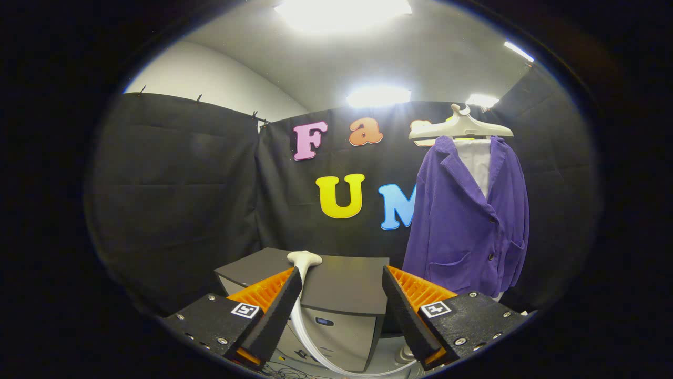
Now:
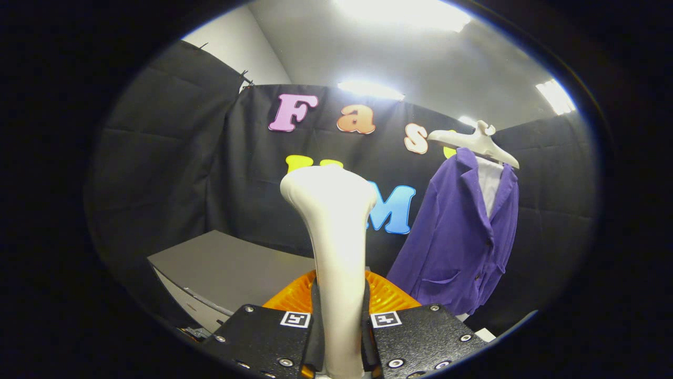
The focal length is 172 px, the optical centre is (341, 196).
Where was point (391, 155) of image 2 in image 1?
[404, 155]
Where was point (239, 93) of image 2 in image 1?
[259, 133]
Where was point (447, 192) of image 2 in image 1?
[432, 181]
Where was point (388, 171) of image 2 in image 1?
[406, 171]
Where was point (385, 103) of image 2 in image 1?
[385, 110]
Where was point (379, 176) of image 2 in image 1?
[399, 177]
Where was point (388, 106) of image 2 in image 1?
[388, 111]
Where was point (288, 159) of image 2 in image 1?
[317, 181]
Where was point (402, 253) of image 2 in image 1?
[410, 243]
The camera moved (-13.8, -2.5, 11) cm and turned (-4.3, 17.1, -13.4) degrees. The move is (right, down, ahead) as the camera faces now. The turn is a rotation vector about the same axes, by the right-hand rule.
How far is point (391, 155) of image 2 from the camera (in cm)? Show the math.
Same point in image 1: (404, 155)
Lens distortion: too large to triangulate
Depth ≈ 94.8 cm
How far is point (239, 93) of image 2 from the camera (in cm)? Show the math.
Same point in image 1: (259, 133)
Lens distortion: too large to triangulate
Depth ≈ 88.9 cm
